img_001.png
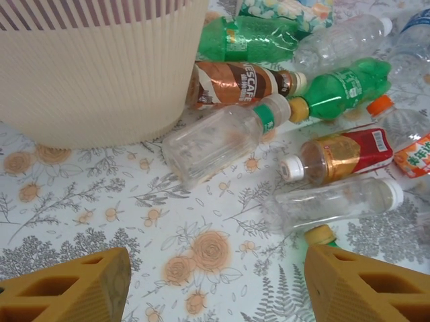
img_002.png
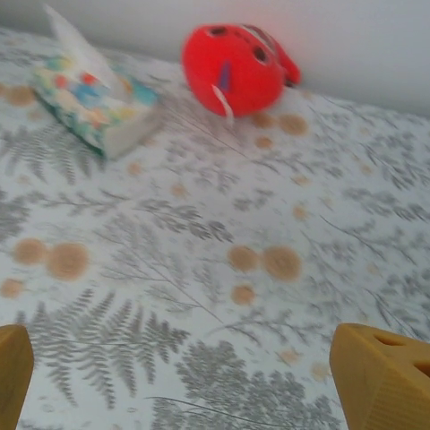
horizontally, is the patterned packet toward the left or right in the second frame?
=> Left.
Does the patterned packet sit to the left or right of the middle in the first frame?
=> Right.
